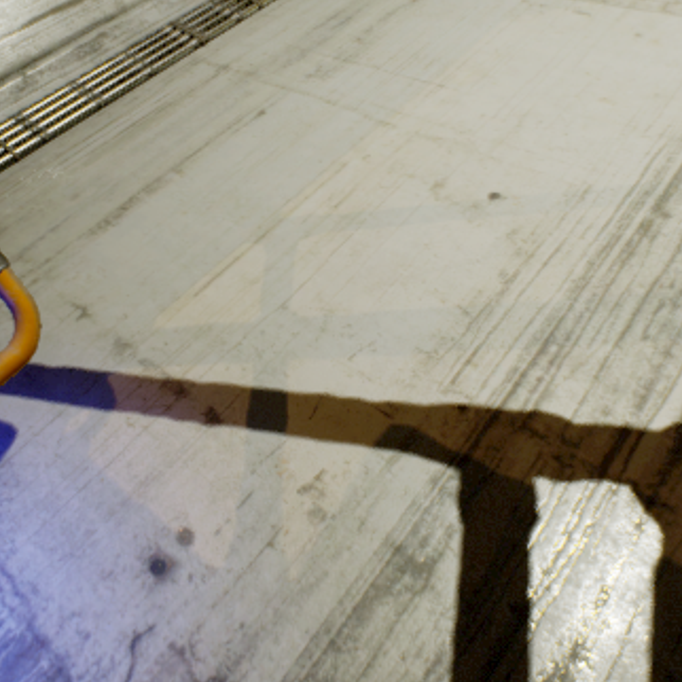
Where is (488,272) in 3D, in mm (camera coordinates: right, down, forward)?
(553, -285, 2660)

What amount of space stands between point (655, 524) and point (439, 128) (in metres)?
1.99

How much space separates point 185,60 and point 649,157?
273 centimetres

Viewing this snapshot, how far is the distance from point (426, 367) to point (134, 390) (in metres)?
1.05

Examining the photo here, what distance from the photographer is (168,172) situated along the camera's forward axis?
3.29 m

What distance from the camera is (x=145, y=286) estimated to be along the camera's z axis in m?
2.80

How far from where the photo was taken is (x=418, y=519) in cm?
210

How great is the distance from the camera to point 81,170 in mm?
3381

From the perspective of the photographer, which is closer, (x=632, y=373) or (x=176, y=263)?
(x=632, y=373)

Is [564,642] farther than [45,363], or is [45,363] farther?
[45,363]

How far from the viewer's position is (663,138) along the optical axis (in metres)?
3.04

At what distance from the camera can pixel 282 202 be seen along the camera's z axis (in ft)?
9.99

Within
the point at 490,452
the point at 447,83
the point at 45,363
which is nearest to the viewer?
the point at 490,452

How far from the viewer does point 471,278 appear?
8.69ft

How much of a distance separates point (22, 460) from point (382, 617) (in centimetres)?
129

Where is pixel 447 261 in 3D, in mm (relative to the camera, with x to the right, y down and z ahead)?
(412, -333, 2715)

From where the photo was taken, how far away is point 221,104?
143 inches

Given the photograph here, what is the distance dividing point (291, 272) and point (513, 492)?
1.18m

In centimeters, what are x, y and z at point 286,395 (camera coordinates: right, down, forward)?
(-20, 17, 240)

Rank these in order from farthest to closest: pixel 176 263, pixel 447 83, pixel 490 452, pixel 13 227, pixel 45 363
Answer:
pixel 447 83, pixel 13 227, pixel 176 263, pixel 45 363, pixel 490 452

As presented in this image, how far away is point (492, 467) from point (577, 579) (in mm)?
355

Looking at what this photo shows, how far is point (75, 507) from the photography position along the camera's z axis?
7.27 ft
